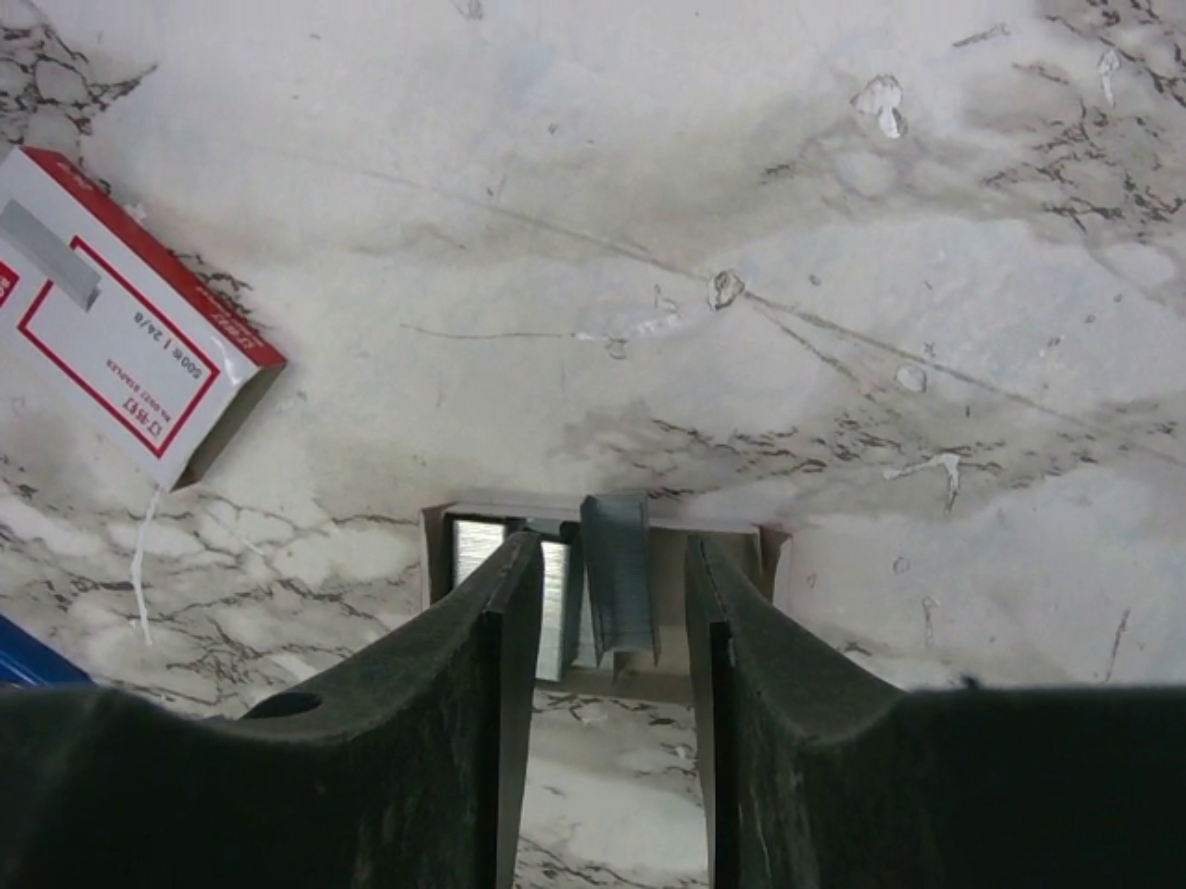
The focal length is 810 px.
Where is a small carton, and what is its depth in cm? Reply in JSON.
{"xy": [158, 362], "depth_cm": 17.1}
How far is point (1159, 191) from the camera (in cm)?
14.8
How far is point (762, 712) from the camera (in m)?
0.068
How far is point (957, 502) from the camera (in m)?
0.165
